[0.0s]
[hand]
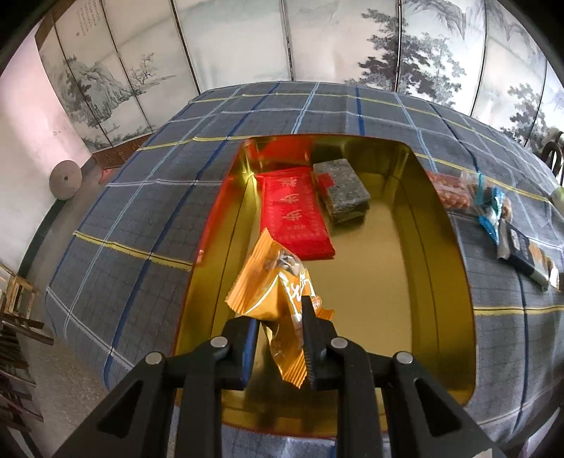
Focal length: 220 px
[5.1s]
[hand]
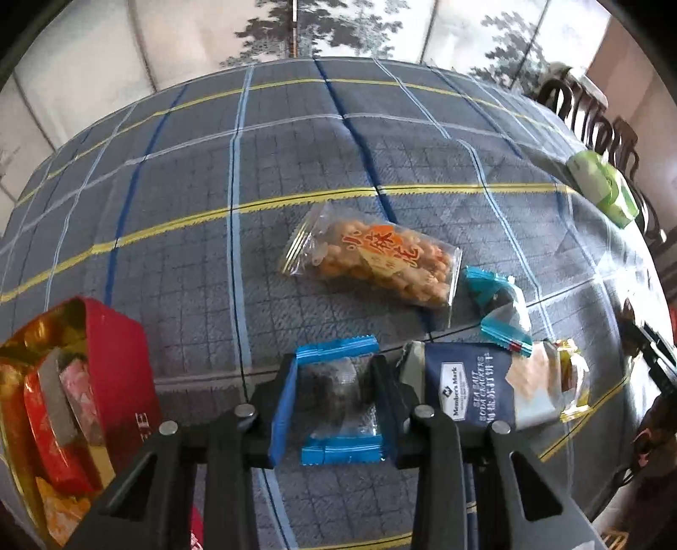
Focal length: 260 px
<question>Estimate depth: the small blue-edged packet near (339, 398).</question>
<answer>122 millimeters</answer>
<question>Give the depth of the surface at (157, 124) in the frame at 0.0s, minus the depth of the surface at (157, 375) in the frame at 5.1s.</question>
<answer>1015 millimeters</answer>
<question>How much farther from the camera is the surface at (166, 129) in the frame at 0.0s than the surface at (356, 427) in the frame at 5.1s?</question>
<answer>274 millimeters</answer>
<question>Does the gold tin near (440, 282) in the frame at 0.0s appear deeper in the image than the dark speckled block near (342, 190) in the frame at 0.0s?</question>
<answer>No</answer>
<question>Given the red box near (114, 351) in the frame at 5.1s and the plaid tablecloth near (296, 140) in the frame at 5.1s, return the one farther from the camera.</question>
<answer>The plaid tablecloth</answer>
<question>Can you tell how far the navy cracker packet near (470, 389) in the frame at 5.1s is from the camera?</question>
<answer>110 millimeters</answer>
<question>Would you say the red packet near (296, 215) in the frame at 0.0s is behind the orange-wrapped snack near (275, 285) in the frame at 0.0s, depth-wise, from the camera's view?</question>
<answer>Yes</answer>
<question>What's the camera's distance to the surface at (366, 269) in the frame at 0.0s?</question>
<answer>167 millimeters</answer>
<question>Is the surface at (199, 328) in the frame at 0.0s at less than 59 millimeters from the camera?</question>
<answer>No</answer>
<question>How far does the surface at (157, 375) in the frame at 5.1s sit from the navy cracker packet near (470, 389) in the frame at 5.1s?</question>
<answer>170 millimeters</answer>
